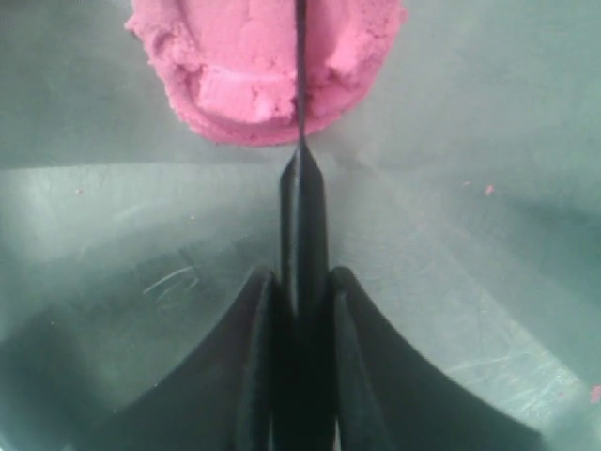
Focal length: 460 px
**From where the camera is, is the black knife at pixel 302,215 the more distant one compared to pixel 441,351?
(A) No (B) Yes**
(A) No

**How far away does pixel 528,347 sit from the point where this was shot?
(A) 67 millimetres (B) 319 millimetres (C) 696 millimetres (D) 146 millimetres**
(D) 146 millimetres

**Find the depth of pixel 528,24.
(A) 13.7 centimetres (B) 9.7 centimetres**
(A) 13.7 centimetres

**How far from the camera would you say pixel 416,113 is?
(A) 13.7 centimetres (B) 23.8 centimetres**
(A) 13.7 centimetres

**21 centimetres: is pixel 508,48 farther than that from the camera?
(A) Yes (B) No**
(B) No

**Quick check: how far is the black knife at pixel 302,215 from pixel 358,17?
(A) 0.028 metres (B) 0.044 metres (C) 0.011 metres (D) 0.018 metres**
(B) 0.044 metres

